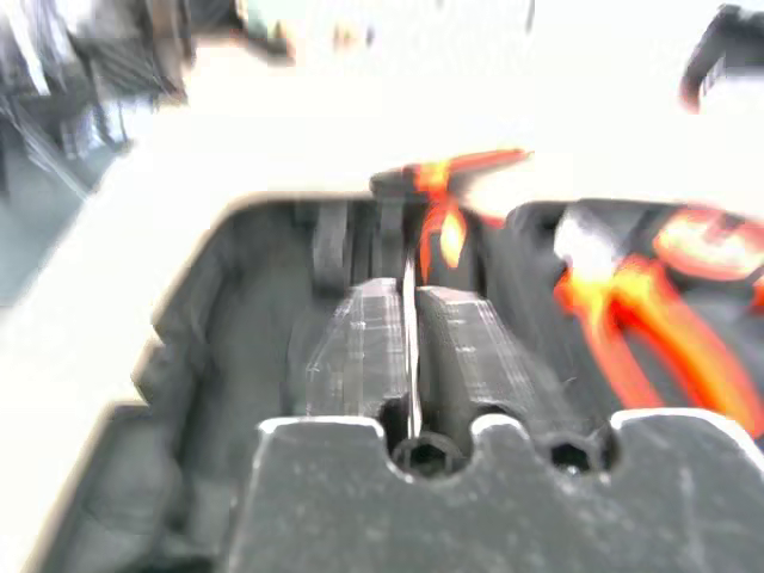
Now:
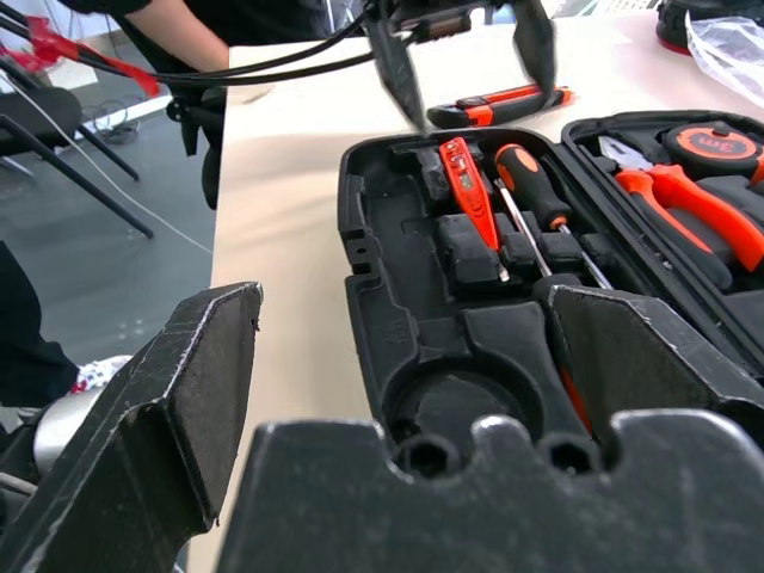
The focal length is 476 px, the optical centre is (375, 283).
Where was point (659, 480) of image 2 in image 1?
on the gripper
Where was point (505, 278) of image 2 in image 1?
hidden
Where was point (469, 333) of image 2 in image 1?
hidden
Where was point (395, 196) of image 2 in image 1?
[282, 273]
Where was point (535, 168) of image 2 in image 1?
[455, 261]
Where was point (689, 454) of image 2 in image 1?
on the gripper
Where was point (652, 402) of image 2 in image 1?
on the gripper
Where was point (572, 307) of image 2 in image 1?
on the gripper
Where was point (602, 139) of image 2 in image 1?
[562, 224]
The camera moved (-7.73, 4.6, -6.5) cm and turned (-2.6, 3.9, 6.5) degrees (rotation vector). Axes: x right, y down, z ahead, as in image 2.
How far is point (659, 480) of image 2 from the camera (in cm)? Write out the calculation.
Same point in image 1: it moves with the camera, so can't triangulate
Depth ~ 4.3 cm
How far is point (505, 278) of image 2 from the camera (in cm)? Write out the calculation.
Same point in image 1: hidden, so can't triangulate
Depth ~ 23.4 cm
